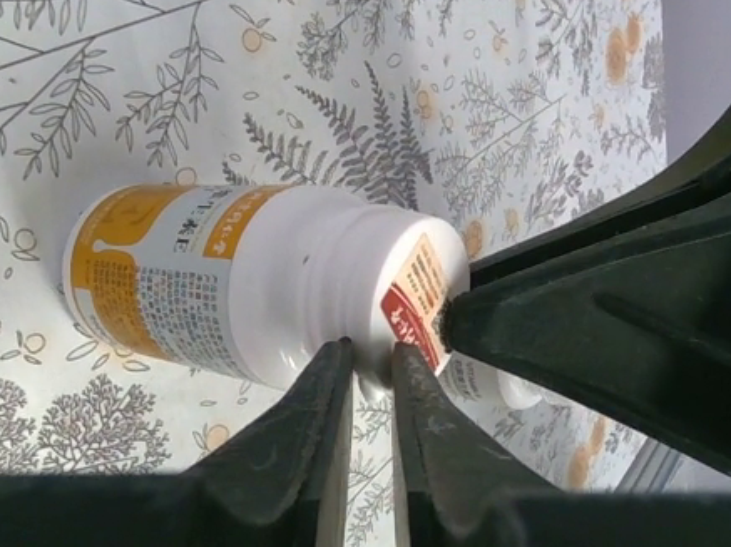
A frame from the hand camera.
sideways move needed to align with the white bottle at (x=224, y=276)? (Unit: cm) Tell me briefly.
Roughly 3.2 cm left.

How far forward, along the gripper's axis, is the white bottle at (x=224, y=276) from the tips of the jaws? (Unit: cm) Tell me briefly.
Still 2.0 cm.

